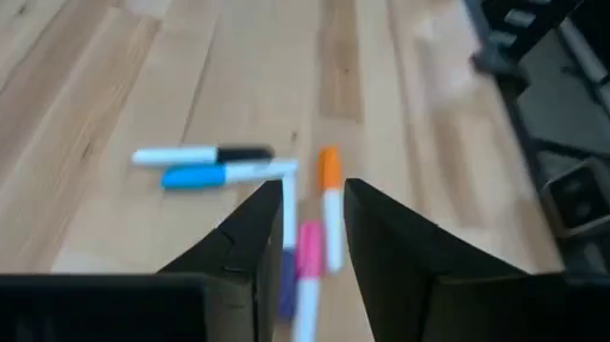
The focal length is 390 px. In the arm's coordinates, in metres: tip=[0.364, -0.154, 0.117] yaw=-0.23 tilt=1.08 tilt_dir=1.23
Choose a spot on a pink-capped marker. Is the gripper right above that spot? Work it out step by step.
Pink-capped marker: at (309, 259)
Spot straight below the gripper: (254, 321)
Gap right in the image ≈ 0.029 m
Gap up in the image ≈ 0.031 m
Image right, in the arm's axes = (cos(yaw), sin(yaw)) = (cos(-0.23), sin(-0.23)) = (0.974, -0.228)
Image up, in the arm's axes = (-sin(yaw), cos(yaw)) = (0.228, 0.974)
Move = gap right × image right + gap up × image up = 0.029 × (0.974, -0.228) + 0.031 × (0.228, 0.974) = (0.035, 0.024) m
New position = tip + move = (0.364, -0.154) + (0.035, 0.024) = (0.399, -0.130) m
Distance to move = √(0.035² + 0.024²) = 0.042 m
Lined up (within 0.02 m)? 0.042 ≥ 0.02, so no
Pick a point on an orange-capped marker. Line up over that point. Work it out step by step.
Orange-capped marker: at (331, 179)
Spot straight below the gripper: (254, 321)
Gap right in the image ≈ 0.044 m
Gap up in the image ≈ 0.086 m
Image right, in the arm's axes = (cos(yaw), sin(yaw)) = (cos(-0.23), sin(-0.23)) = (0.974, -0.228)
Image up, in the arm's axes = (-sin(yaw), cos(yaw)) = (0.228, 0.974)
Move = gap right × image right + gap up × image up = 0.044 × (0.974, -0.228) + 0.086 × (0.228, 0.974) = (0.062, 0.074) m
New position = tip + move = (0.364, -0.154) + (0.062, 0.074) = (0.426, -0.080) m
Distance to move = √(0.062² + 0.074²) = 0.097 m
Lined up before moving (within 0.02 m)? 0.097 ≥ 0.02, so no
